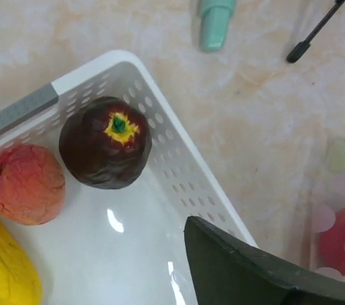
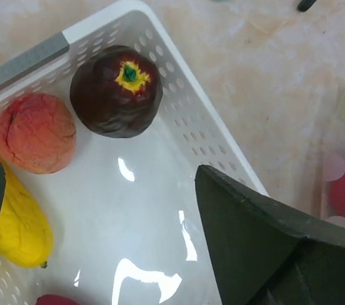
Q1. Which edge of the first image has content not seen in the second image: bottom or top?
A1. top

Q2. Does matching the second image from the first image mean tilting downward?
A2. yes

